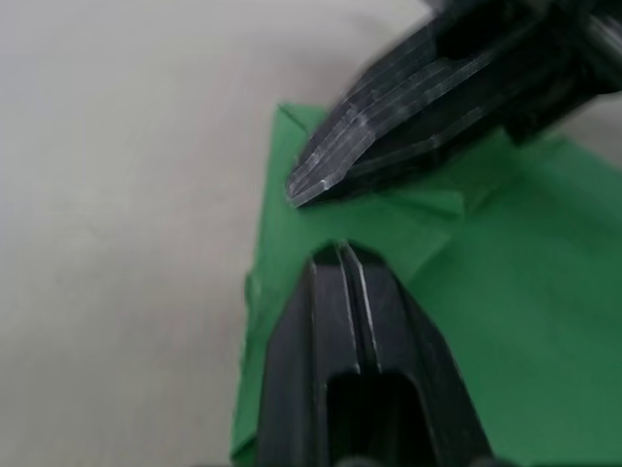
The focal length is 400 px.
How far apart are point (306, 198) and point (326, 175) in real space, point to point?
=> 0.8 centimetres.
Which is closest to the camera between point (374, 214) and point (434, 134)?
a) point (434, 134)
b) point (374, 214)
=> a
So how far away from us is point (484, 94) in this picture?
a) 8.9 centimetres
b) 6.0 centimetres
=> a
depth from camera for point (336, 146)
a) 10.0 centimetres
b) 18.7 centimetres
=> a
